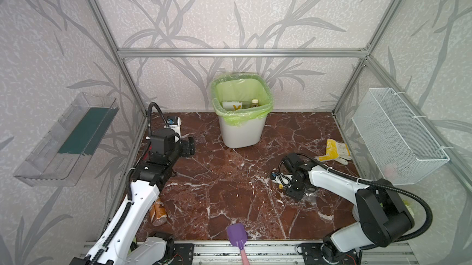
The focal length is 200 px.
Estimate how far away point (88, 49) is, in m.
0.808
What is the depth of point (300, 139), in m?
1.109
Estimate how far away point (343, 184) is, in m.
0.529
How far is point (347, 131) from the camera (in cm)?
118.2
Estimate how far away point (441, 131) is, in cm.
65.6
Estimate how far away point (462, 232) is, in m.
0.599
